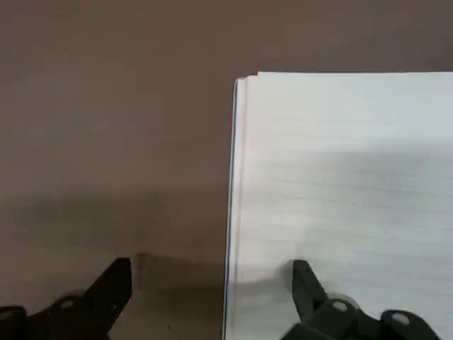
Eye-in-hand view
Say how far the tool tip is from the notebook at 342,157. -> About 9.0cm.
